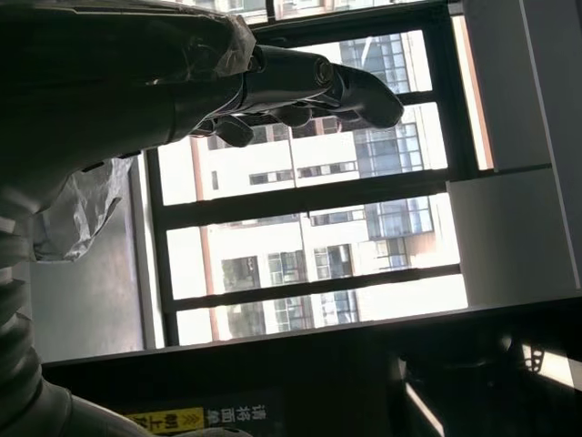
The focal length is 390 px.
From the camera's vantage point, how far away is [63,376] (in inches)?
15.60

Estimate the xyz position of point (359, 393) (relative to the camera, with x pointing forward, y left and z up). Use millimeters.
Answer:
(370, -65, -167)

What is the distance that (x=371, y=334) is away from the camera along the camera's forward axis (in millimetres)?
377

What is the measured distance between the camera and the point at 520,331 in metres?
0.367

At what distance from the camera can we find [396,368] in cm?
37.1

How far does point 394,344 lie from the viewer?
37.4 centimetres

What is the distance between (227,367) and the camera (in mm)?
387

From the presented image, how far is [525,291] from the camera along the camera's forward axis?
6.630 ft

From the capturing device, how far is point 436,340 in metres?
0.372

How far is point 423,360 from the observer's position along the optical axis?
370 mm
